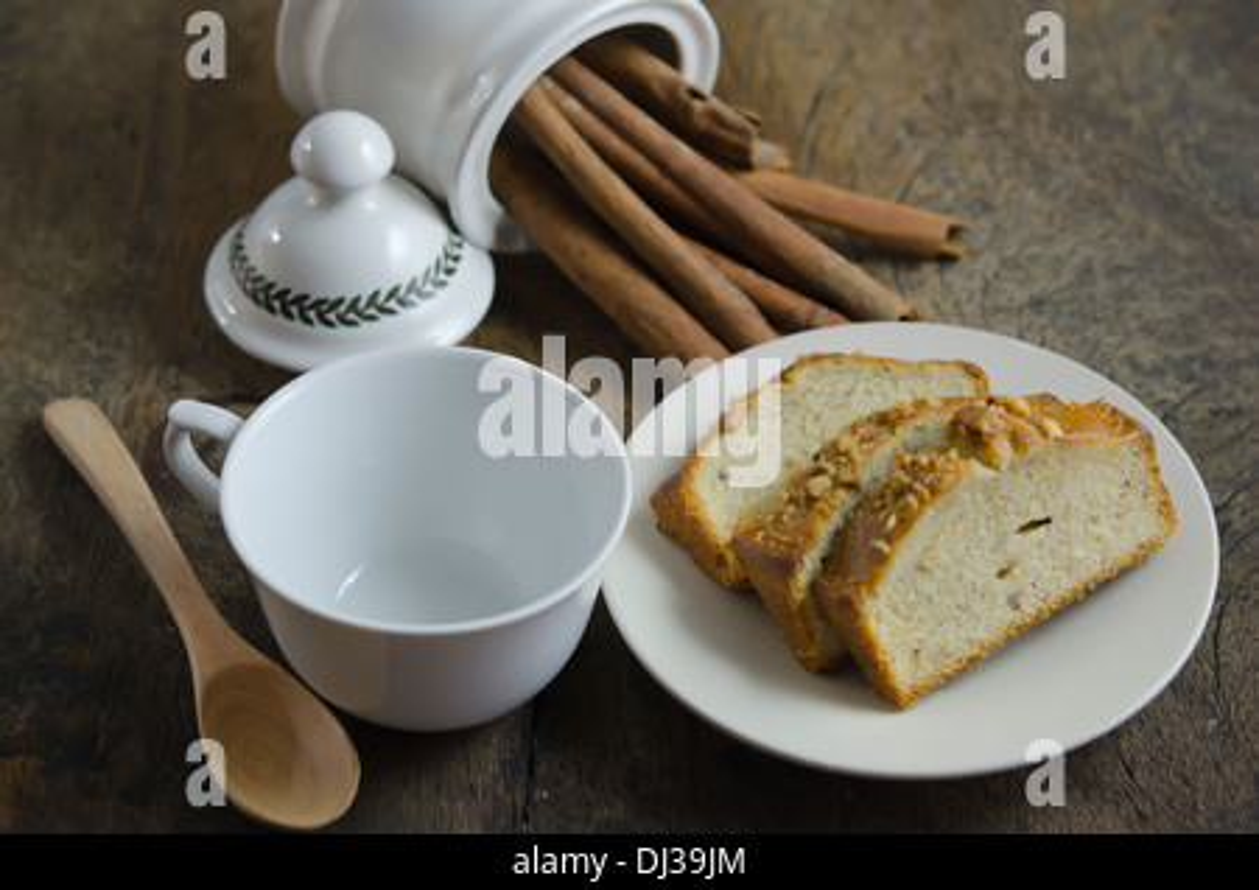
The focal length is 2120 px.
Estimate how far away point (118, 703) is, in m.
0.558
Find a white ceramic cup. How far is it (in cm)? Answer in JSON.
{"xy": [418, 527], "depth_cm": 60.3}
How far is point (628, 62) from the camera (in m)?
0.725
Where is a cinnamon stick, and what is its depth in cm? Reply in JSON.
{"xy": [740, 205], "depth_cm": 69.7}
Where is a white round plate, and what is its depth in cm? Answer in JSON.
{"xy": [963, 709], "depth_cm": 53.7}
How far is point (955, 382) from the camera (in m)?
0.616
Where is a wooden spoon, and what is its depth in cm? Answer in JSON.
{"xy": [225, 670], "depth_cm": 55.2}
